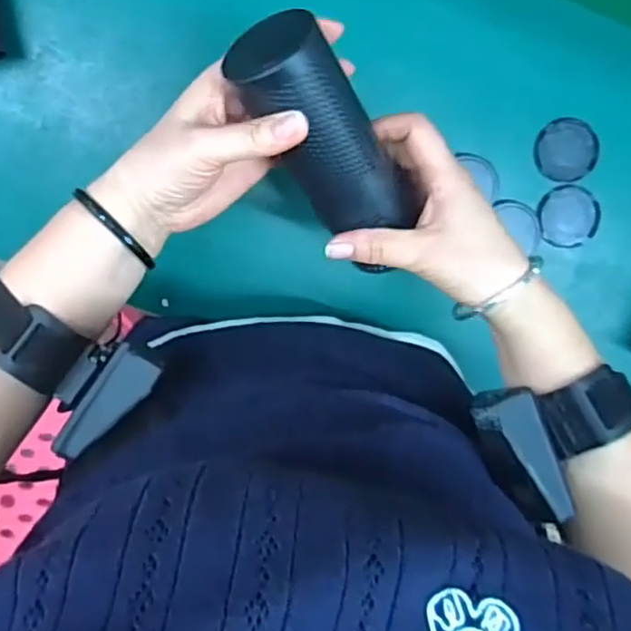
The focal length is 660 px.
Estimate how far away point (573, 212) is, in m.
0.529
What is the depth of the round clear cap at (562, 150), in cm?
52.3
